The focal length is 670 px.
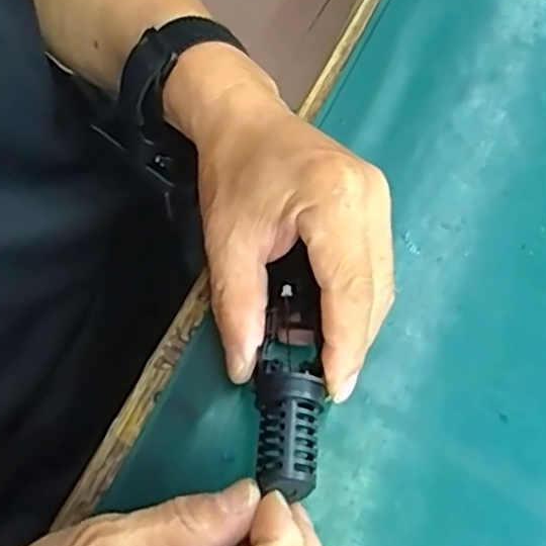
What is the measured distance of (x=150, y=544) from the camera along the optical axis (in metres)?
0.247

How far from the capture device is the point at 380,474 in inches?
12.48

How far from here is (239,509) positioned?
0.257 meters

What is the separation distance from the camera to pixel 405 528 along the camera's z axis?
31.0 cm

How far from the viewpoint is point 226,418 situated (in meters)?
0.326

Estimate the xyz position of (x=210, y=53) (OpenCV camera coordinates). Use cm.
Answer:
(-3.0, -10.9, 31.5)

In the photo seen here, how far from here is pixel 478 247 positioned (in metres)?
0.344

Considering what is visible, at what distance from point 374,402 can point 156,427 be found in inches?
4.01

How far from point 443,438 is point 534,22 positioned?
0.246 meters

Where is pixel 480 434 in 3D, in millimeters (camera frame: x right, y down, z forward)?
(95, 71, 319)

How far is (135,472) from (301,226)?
0.450 ft

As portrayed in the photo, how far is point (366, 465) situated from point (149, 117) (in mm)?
196

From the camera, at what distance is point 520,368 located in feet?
1.071

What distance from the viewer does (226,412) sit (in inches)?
12.88

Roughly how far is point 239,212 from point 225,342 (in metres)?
0.054

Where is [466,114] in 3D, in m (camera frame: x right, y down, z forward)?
(0.111, -0.092, 0.368)

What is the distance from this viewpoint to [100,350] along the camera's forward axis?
1.420ft

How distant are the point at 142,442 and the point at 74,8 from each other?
0.226m
